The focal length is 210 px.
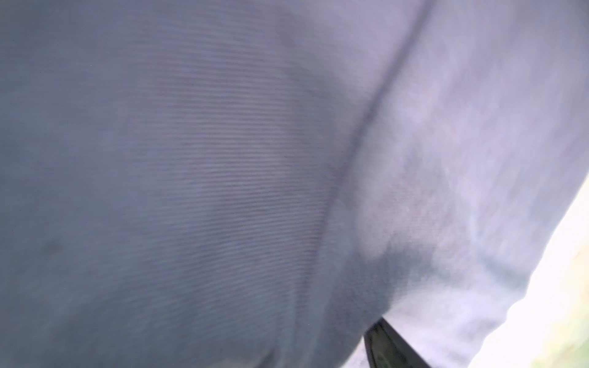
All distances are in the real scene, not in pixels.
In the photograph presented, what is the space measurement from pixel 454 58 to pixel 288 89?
0.203 ft

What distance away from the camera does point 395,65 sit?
73mm

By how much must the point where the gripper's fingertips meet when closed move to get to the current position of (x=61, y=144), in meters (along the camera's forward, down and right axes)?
(-0.030, -0.067, -0.070)

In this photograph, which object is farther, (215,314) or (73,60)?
(215,314)

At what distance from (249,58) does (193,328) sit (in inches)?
3.86

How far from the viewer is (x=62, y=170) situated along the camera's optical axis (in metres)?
0.065

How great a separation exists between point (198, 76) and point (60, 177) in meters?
0.053

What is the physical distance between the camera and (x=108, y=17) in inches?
2.37

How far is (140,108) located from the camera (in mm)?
67

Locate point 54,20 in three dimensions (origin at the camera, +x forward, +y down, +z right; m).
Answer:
(0.057, -0.046, -0.064)

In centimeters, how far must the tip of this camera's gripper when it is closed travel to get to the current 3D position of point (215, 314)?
3.1

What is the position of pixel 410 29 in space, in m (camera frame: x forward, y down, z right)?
(0.070, -0.054, 0.042)

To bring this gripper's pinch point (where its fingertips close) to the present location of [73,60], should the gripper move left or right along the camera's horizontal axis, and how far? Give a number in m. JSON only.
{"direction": "left", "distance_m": 0.062}

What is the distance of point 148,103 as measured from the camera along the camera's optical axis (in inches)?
2.64

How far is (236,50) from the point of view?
0.066m

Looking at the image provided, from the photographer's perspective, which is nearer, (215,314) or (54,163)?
(54,163)

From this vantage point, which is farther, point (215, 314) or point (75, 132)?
point (215, 314)

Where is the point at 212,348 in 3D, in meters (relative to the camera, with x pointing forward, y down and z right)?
(0.087, 0.060, -0.032)

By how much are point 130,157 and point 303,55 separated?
0.217 ft

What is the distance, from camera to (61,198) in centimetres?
6.7

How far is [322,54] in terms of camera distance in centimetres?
7.0

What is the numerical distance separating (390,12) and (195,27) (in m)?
0.063

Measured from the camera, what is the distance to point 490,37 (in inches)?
3.04
